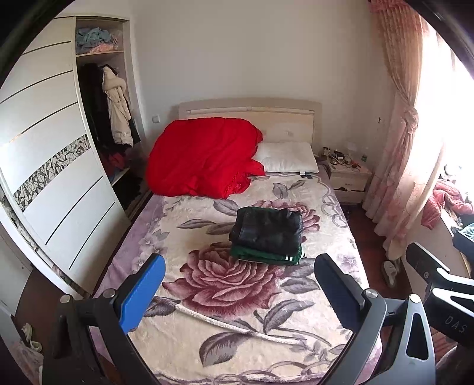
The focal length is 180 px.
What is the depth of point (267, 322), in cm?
57.1
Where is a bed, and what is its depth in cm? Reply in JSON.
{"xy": [237, 326], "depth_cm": 56.3}
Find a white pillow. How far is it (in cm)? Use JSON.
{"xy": [289, 157], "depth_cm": 145.3}
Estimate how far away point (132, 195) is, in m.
1.752
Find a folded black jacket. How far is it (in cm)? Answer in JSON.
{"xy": [268, 229], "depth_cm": 74.3}
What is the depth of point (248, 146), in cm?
135.0
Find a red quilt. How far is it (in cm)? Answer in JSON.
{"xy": [204, 157], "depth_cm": 122.2}
